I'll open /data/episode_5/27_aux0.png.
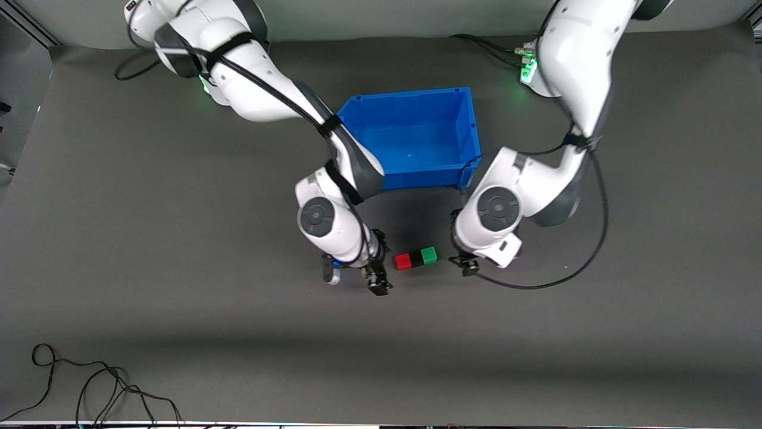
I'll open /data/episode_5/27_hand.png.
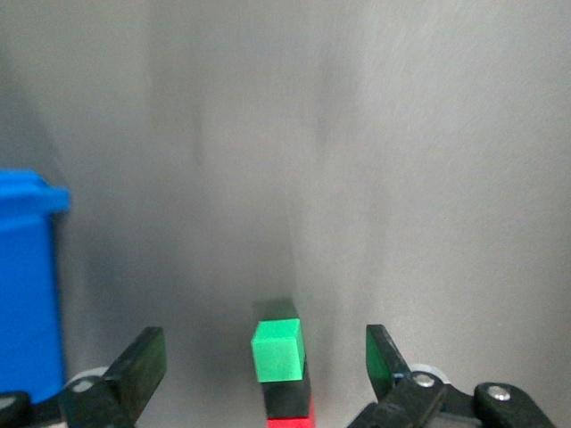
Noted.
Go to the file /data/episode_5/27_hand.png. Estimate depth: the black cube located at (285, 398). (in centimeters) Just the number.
27.4
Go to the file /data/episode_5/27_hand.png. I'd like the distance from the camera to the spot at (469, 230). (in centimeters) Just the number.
26.5
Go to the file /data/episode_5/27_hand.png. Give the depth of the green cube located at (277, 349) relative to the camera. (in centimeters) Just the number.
24.7
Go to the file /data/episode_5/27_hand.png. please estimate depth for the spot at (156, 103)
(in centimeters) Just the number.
27.5
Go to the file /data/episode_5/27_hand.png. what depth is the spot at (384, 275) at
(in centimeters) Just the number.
27.8
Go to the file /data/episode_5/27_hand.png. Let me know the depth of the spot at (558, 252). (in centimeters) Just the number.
26.1
